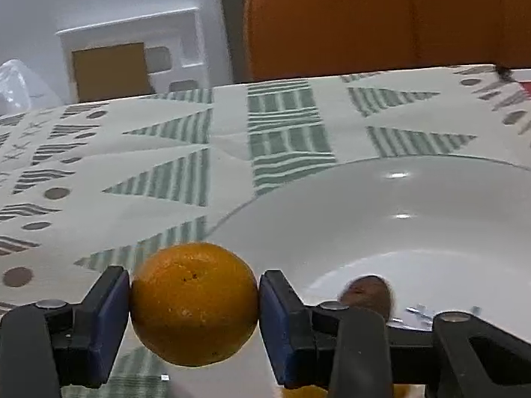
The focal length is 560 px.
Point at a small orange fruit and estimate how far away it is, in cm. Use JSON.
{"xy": [195, 301], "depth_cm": 12.7}
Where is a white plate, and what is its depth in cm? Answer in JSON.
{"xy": [457, 231], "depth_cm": 25.5}
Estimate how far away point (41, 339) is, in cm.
8.2
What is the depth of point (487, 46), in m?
0.693
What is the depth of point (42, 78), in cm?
184.3
